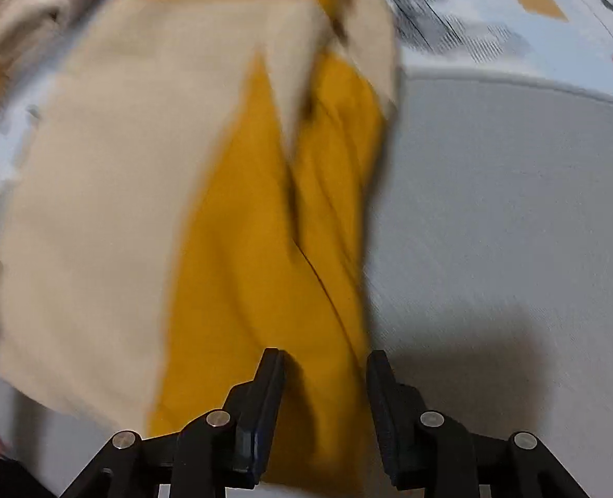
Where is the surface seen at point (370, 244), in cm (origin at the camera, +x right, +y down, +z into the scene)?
(3.3, -0.3, 16.6)

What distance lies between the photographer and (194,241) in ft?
0.435

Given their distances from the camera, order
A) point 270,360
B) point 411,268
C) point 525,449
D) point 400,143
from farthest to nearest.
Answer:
point 400,143
point 411,268
point 270,360
point 525,449

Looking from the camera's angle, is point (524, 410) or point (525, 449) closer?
point (525, 449)

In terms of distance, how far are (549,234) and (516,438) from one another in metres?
0.128

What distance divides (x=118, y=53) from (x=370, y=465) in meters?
0.312

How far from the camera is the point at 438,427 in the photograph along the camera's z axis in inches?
2.68

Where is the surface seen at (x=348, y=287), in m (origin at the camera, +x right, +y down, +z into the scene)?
(0.017, 0.016, 0.129)

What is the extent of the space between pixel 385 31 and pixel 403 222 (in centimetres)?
13.4

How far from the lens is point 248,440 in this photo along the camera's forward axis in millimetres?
70

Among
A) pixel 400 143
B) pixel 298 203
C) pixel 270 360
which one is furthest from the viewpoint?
pixel 400 143

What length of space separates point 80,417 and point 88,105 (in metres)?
0.232

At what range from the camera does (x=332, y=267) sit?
13.0cm

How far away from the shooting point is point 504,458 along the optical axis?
0.189 ft

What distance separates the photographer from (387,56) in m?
0.173

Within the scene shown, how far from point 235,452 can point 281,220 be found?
0.089m

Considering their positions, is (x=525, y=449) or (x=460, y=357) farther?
(x=460, y=357)

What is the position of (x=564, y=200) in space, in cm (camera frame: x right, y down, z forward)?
(15.1, -3.2, 14.3)

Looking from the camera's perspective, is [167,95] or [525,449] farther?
[167,95]

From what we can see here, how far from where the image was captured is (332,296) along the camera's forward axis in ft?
0.420

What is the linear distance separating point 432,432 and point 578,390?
12.4cm

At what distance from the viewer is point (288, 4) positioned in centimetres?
14.8

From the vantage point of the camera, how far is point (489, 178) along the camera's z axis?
15.9 cm
